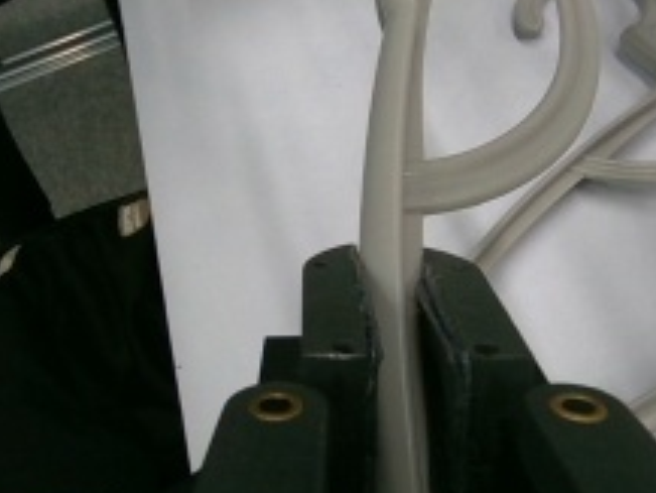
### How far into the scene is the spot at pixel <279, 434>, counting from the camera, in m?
Looks like 0.066 m.

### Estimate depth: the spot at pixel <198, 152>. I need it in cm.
That's 29.5 cm.

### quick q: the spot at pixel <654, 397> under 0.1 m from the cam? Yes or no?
no

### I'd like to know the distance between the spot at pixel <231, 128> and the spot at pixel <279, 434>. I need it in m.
It comes to 0.247 m.

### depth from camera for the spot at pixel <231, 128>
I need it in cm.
Its depth is about 29.9 cm.

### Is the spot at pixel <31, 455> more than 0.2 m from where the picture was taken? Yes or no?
yes

